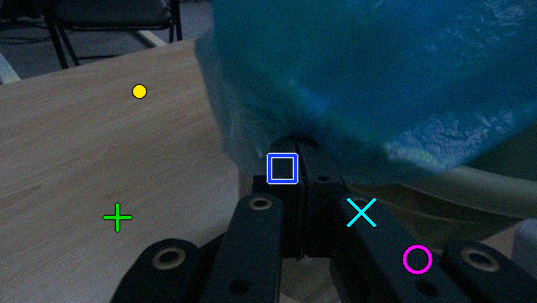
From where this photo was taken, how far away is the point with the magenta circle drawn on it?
5.3cm.
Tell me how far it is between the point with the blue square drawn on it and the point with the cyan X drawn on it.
2.8cm.
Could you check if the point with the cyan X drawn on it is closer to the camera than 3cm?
No.
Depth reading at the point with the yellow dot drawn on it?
39.7cm.
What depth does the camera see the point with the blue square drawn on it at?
8.6cm.
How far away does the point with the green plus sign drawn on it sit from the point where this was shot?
25.9cm.
